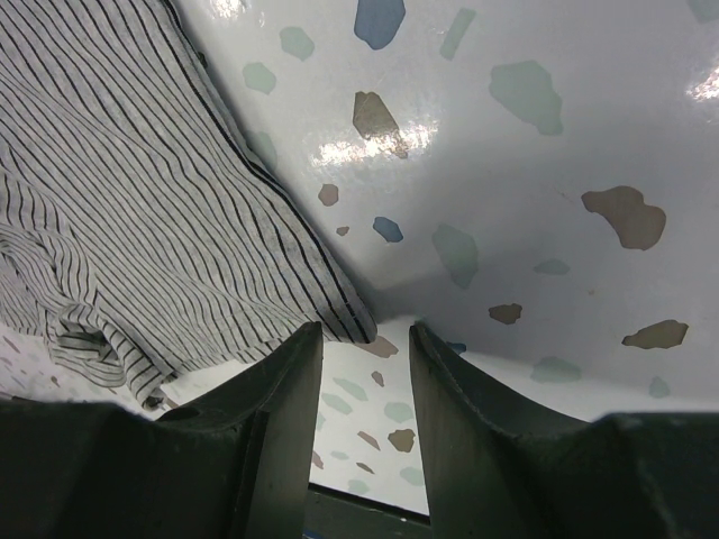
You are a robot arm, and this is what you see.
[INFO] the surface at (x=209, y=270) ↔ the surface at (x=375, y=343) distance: 7.2 centimeters
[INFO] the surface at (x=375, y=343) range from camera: 16.4 centimeters
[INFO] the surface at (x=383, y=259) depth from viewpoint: 13.9 centimeters
